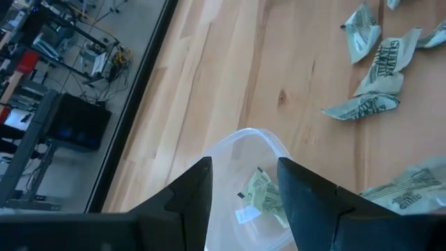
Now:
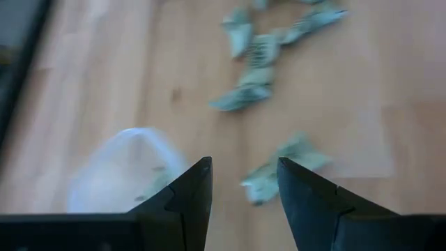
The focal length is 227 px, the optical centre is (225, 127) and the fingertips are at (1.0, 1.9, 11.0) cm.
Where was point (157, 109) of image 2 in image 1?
[264, 112]
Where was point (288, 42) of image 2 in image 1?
[431, 46]
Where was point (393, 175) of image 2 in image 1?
out of view
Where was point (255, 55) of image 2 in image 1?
[381, 61]
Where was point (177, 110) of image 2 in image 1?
[284, 115]
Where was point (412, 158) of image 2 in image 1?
out of view
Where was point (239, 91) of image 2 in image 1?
[360, 100]
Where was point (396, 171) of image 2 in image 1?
out of view
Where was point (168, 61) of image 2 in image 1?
[277, 64]
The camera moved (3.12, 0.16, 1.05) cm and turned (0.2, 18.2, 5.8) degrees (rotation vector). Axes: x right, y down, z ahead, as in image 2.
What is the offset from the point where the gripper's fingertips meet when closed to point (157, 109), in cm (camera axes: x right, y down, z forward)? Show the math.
Same point in image 1: (264, 112)
Lens distortion: small
Corrected for the turn = (264, 112) rotated by (-0.2, -18.2, -5.8) degrees = (190, 113)
Disparity in x = 190 − 157 = 33 px
Pixels from centre = 190 − 225 = -35 px
Depth = (focal length × move right − pixels from centre × move ahead) ÷ disparity = (227 × 3.12 − (-35) × 1.05) ÷ 33 = (708.24 − (-36.75)) ÷ 33 = 744.99 ÷ 33 = 22.6 cm
Right of the camera = (x − centre x) × depth ÷ focal length = (157 − 225) × 22.6 ÷ 227 = -6.8 cm
Down from the camera = (y − centre y) × depth ÷ focal length = (109 − 127) × 22.6 ÷ 227 = -1.8 cm
From the fingertips = (right, down, depth) − fingertips = (-6.8, -1.8, 22.6) − (1.0, 1.9, 11.0) = (-7.8, -3.7, 11.6) cm
Between the fingers? no
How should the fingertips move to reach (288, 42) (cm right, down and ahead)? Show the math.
Same point in image 1: (431, 46)
Lens distortion: small
Corrected for the turn = (431, 46) rotated by (-0.2, -18.2, -5.8) degrees = (319, 48)
Disparity in x = 319 − 288 = 31 px
Pixels from centre = 319 − 225 = 94 px
Depth = (focal length × move right − pixels from centre × move ahead) ÷ disparity = (227 × 3.12 − 94 × 1.05) ÷ 31 = (708.24 − 98.7) ÷ 31 = 609.54 ÷ 31 = 19.7 cm
Right of the camera ≈ 5.5 cm
Down from the camera ≈ -7.5 cm
From the fingertips = (right, down, depth) − fingertips = (5.5, -7.5, 19.7) − (1.0, 1.9, 11.0) = (4.5, -9.4, 8.7) cm
Between the fingers? no
